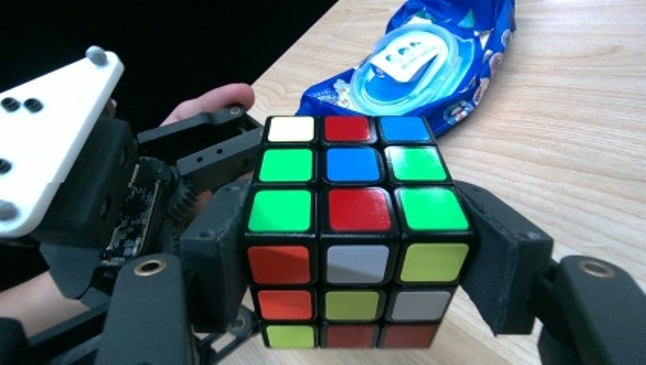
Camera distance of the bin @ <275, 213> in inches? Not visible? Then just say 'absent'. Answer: absent
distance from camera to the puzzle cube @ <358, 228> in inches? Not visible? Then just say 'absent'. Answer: 3.1
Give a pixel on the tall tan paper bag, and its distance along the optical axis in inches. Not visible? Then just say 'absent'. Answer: absent
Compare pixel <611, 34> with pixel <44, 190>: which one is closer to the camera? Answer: pixel <44, 190>
